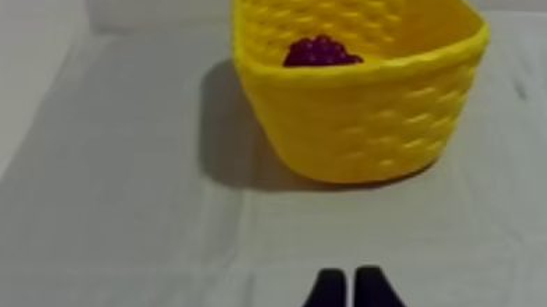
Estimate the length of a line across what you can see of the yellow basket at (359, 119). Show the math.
True size ≈ 16.7 cm
Edges: (237, 69), (475, 69)
Apparent size = 475 - 237 = 238 px
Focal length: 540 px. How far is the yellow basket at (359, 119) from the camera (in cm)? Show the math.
Depth = focal length · true size / apparent size = 540 · 16.7 / 238 = 37.9 cm
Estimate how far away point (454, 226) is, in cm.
38.7
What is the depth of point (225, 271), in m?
0.365
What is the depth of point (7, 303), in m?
0.343
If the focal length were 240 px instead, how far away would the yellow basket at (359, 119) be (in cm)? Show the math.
Depth = focal length · true size / apparent size = 240 · 16.7 / 238 = 16.8 cm
